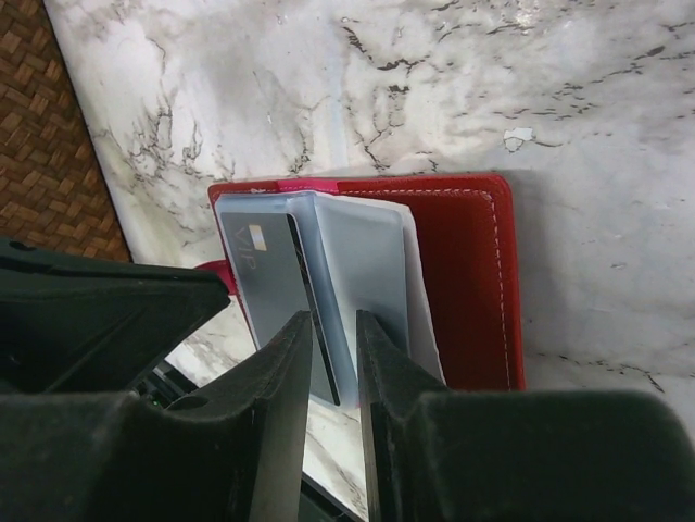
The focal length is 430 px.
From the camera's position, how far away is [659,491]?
1.15 inches

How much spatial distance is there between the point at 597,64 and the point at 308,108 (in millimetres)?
91

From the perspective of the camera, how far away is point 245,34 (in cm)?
15.7

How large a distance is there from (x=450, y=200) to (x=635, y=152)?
44mm

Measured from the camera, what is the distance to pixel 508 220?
10.8 centimetres

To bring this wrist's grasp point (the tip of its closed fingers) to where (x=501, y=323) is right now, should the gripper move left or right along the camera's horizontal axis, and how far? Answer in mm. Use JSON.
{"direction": "right", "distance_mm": 49}

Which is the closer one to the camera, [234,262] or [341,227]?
[341,227]

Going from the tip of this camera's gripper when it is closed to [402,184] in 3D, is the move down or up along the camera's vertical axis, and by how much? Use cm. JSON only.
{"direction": "up", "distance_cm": 4.3}

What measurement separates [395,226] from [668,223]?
0.06m

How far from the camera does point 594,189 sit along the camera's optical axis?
3.81 inches

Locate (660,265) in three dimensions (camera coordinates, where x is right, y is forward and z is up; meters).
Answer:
(0.069, 0.093, -0.001)

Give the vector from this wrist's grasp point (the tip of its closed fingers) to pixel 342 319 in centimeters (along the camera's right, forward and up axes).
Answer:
(0.3, 1.3, -0.1)

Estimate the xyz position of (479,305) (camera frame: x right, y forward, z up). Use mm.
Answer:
(38, 124, -12)

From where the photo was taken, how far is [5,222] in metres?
0.29

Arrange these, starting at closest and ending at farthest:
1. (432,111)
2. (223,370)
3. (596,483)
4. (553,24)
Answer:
(596,483), (553,24), (432,111), (223,370)

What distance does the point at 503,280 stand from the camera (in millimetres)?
116

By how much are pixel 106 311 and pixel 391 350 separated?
4.99 inches

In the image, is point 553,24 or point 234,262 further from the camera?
point 234,262

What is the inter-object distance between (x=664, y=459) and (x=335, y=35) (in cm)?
13.3

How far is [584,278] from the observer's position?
10.6 centimetres

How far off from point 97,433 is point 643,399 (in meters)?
0.04

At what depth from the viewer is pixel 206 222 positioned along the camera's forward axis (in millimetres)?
236

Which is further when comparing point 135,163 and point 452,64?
point 135,163

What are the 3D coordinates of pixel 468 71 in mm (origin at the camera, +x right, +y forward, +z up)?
(30, 106, 48)

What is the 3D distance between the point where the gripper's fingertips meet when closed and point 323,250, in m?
0.03

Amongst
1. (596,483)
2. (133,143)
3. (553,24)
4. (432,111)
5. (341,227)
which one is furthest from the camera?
(133,143)

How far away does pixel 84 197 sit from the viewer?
12.52 inches
